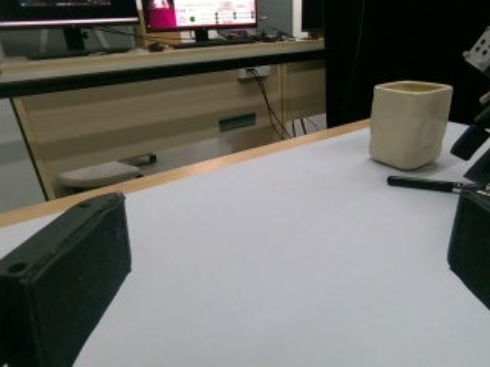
Starting from the middle of the photo, should the arm slide right or left to touch the cup?
right

Which direction, left or right, would you tug the cup to get it farther from the middle of the image?
right

